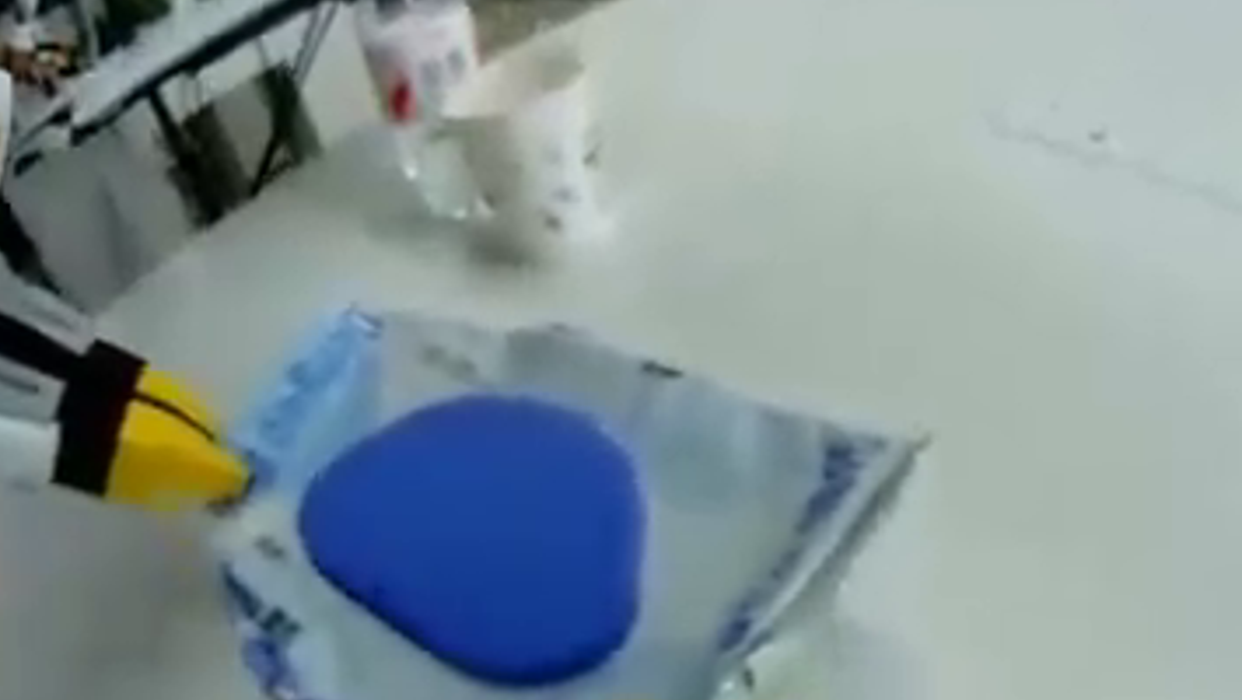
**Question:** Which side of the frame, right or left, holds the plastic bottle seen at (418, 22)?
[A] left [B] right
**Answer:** [A] left

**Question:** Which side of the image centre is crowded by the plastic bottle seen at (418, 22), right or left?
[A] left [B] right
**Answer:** [A] left

